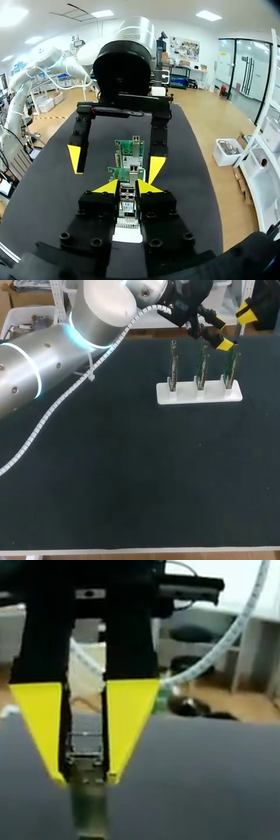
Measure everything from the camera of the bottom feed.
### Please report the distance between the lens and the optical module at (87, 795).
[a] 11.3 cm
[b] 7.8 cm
[a]

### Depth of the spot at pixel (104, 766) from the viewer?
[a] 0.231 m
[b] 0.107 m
[b]

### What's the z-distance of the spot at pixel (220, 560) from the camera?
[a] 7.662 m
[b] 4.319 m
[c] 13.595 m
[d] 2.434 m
[d]

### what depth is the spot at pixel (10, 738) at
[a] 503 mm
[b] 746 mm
[a]

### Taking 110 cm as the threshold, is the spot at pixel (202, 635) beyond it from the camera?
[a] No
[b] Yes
[b]

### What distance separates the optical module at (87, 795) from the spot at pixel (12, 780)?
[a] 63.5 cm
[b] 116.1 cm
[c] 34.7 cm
[c]

